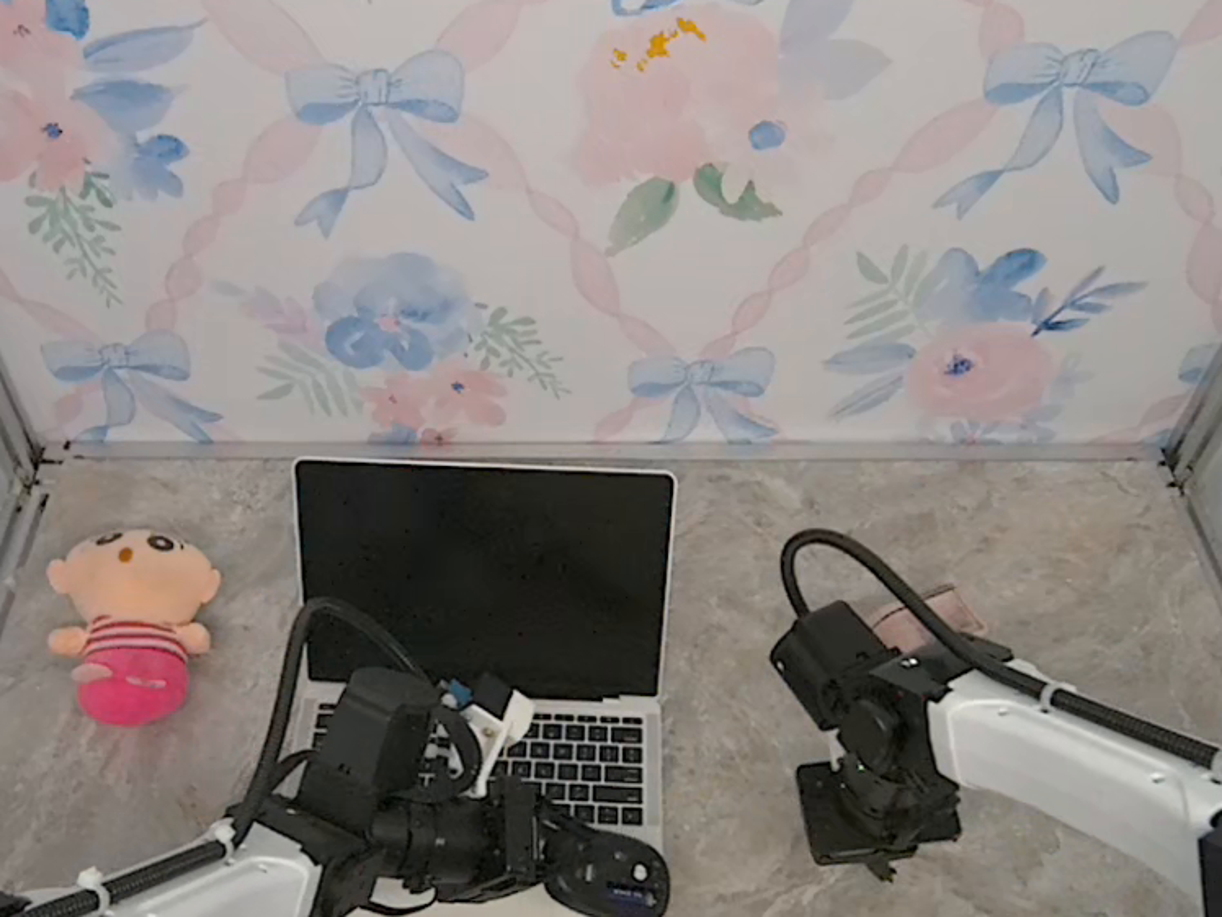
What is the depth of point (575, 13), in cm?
92.7
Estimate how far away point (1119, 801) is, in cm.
56.0
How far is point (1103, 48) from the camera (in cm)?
94.5
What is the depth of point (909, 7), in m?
0.926
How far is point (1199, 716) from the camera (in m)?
1.036
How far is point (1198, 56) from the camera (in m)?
0.943
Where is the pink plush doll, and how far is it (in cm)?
(138, 595), 103.5 cm
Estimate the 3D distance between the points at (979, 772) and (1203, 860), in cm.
15.5
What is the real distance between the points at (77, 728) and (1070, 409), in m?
0.991
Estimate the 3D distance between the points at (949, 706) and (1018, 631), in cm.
49.5
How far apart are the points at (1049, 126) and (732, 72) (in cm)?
26.9
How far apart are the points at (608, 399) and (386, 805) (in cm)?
58.4
